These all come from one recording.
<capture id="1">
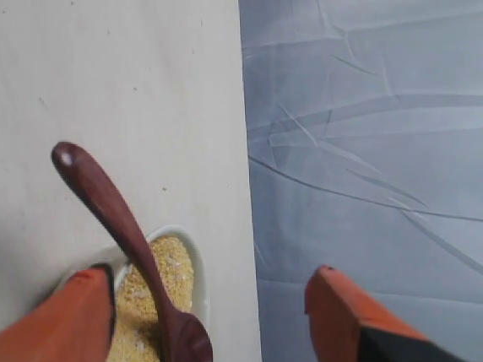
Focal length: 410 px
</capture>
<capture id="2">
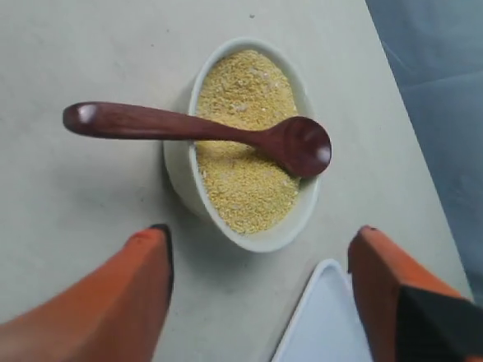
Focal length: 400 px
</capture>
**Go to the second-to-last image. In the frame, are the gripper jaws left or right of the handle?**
right

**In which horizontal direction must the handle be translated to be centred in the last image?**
right

